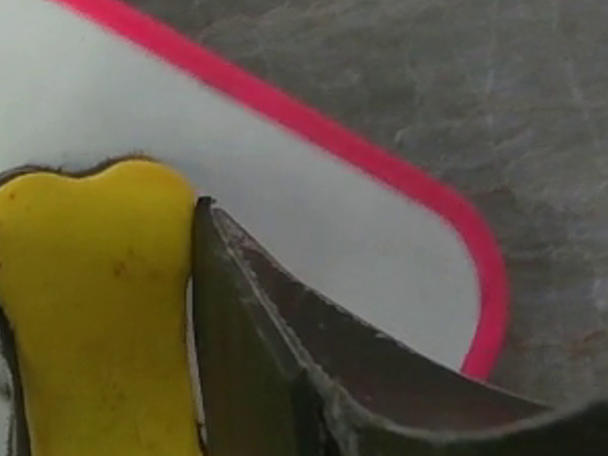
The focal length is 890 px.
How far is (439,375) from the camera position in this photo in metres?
0.088

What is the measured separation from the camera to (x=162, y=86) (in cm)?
15.8

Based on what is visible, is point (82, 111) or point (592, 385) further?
point (592, 385)

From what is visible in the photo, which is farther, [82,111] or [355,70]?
[355,70]

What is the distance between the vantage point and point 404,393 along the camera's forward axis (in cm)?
7.9

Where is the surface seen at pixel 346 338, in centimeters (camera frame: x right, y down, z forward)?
(0.4, 1.1, 9.6)

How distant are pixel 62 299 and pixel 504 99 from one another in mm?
124

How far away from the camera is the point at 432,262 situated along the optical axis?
0.184 m

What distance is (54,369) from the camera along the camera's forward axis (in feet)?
0.453

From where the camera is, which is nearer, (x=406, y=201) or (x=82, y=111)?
(x=82, y=111)

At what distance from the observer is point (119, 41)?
0.154m

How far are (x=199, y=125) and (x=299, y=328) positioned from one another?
0.239ft

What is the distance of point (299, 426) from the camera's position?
83 millimetres

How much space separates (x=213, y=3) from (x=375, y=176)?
96 mm

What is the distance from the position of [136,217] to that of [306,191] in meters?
0.041

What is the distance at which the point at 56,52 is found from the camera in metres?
0.150

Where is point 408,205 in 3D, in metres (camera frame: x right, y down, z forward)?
(0.019, -0.005, 0.179)

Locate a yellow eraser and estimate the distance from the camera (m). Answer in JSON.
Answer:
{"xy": [97, 454], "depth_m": 0.141}
